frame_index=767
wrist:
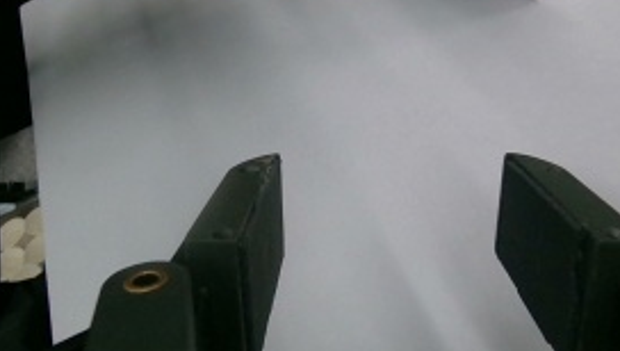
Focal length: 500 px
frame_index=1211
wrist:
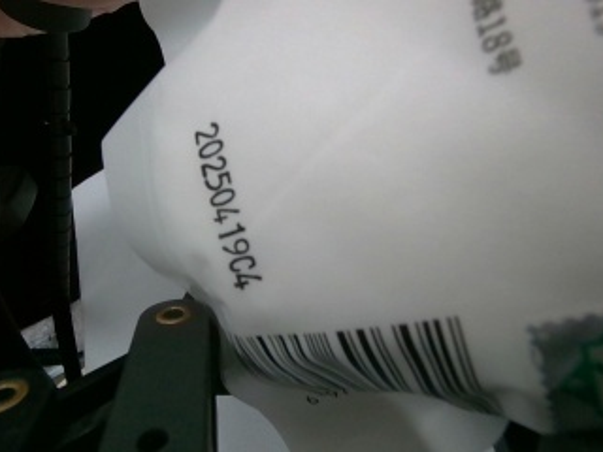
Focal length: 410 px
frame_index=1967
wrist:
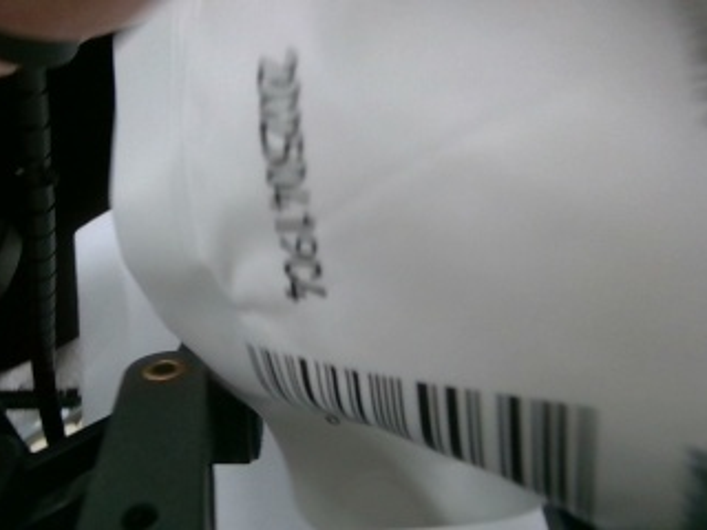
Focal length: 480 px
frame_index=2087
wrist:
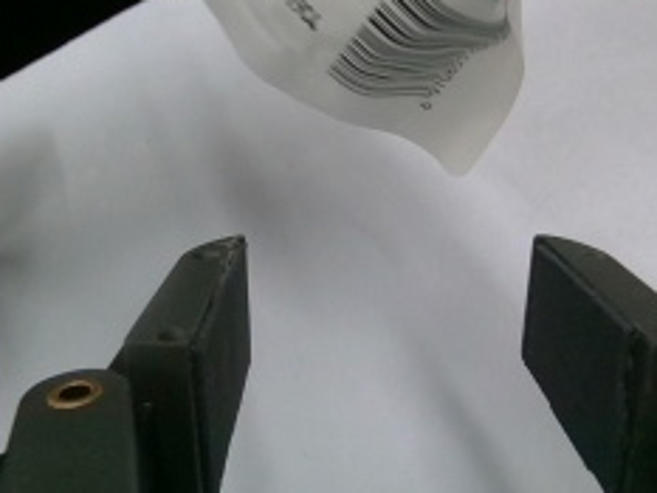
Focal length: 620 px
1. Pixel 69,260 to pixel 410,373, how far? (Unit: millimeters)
157 mm
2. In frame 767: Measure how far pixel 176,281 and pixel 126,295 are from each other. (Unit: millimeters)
6 mm
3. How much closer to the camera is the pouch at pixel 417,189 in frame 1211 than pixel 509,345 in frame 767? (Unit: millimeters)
101 mm
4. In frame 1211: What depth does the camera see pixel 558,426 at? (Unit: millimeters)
56 mm
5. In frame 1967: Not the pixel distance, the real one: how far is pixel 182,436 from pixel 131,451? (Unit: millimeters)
8 mm
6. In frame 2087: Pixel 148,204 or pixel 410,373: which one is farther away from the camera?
Pixel 148,204
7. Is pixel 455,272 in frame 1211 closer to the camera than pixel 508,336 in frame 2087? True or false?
True
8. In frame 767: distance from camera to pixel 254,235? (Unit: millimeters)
78 mm
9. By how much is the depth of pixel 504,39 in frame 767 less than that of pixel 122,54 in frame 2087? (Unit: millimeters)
119 mm
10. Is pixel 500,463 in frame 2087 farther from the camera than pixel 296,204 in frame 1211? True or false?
True
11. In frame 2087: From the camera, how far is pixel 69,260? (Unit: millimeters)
254 mm
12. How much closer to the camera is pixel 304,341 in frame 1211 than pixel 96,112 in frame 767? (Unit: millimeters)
227 mm
